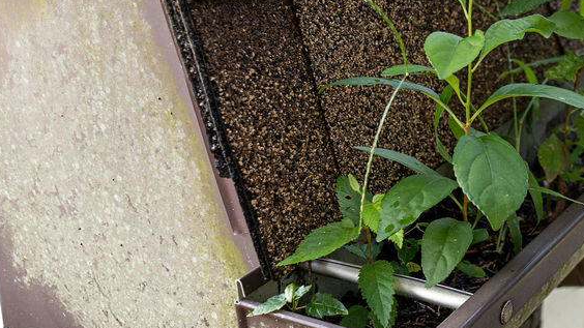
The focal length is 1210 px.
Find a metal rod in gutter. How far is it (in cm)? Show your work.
Position in the image: (400, 284)
Edge pixels: (309, 264), (464, 300)
Apparent span = √((464 − 309)² + (300 − 264)²) = 159 px
Physical span ≈ 11.7 cm
Distance from the camera = focal length × physical span ÷ apparent span = 1210 × 11.7 ÷ 159 = 89.0 cm
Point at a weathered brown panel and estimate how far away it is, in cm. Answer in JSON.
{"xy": [100, 159], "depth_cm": 91.4}
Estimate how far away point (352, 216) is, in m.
0.898
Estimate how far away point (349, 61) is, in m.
0.938
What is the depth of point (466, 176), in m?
0.853
